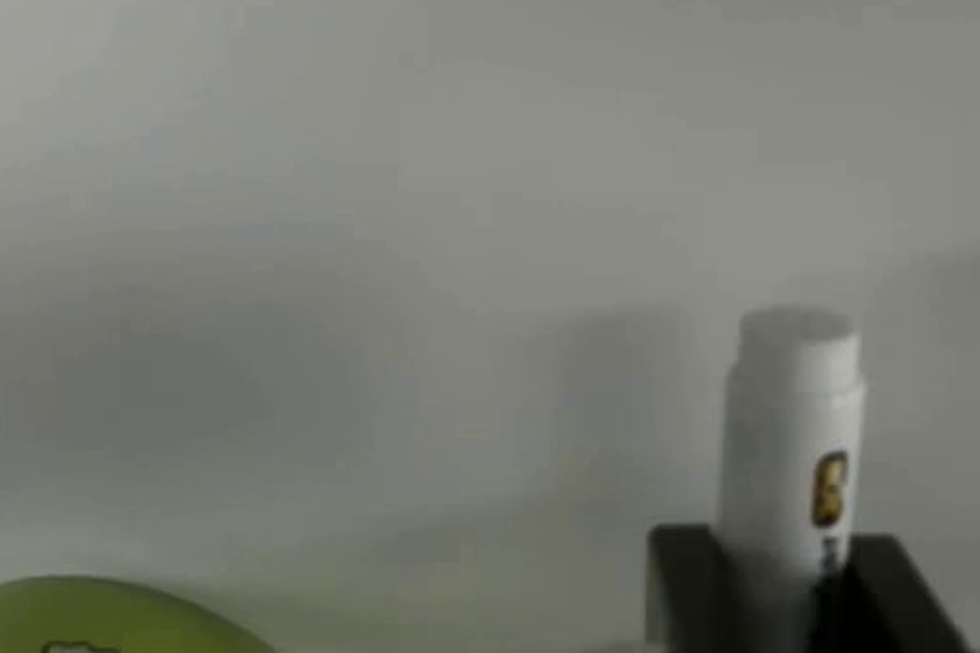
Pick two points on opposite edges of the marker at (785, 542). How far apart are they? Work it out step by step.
True size ≈ 1.5 cm
Opposite edges: (717, 536), (848, 548)
Apparent size = sqrt((848 - 717)^2 + (548 - 536)^2) = 132 px
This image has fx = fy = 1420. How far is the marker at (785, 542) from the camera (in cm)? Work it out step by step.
Depth = focal length * true size / apparent size = 1420 * 1.5 / 132 = 16.1 cm
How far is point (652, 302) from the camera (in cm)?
18.4
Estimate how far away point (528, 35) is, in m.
0.169
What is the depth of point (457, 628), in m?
0.211
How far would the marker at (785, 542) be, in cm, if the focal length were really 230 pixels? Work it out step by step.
Depth = focal length * true size / apparent size = 230 * 1.5 / 132 = 2.6 cm
